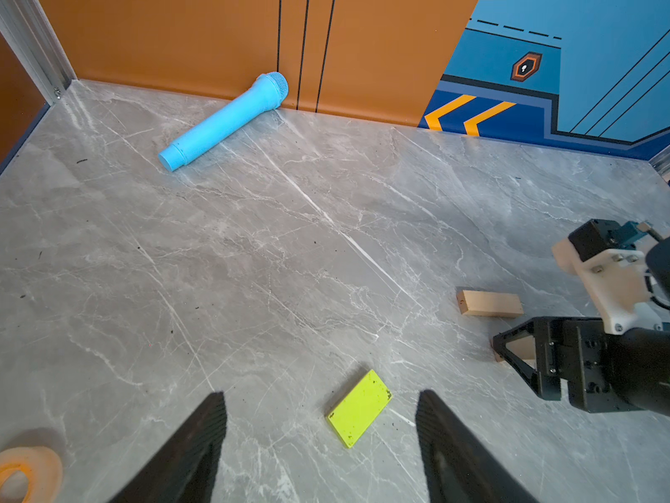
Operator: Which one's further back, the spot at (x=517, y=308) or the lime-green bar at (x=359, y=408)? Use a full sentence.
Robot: Ranking the spot at (x=517, y=308) and the lime-green bar at (x=359, y=408) by depth, the farther comes out as the spot at (x=517, y=308).
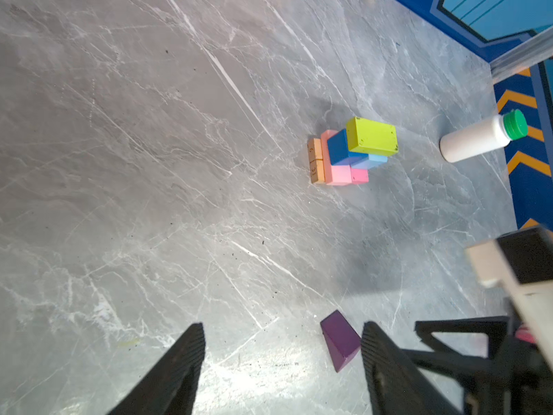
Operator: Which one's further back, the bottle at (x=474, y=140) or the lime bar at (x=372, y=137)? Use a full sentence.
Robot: Ranking the bottle at (x=474, y=140) and the lime bar at (x=372, y=137) by depth, the farther comes out as the bottle.
